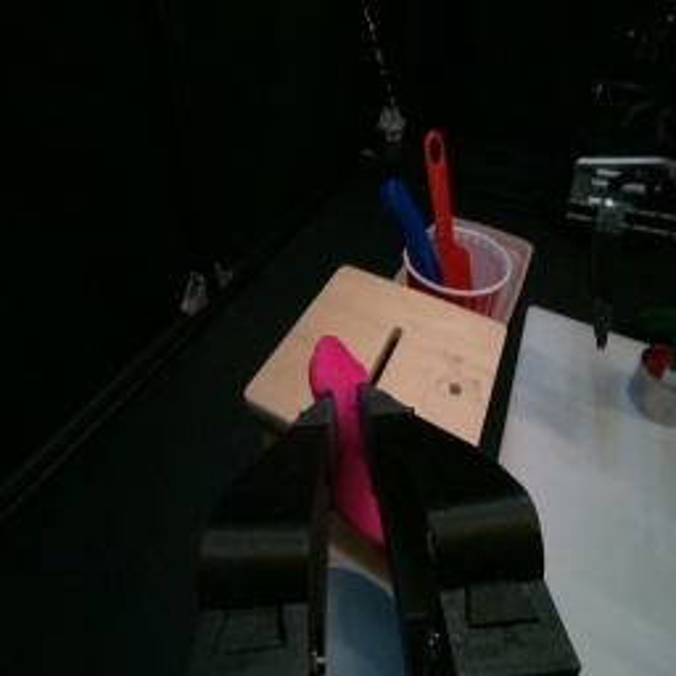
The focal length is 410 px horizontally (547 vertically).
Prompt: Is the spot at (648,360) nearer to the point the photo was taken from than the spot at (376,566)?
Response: no

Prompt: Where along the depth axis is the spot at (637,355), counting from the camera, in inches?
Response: 18.6 inches

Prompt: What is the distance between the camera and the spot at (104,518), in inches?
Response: 14.1 inches

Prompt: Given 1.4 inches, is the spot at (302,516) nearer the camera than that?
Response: no

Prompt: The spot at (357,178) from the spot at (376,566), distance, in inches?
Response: 25.7 inches

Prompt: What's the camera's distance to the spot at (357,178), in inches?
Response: 31.8 inches

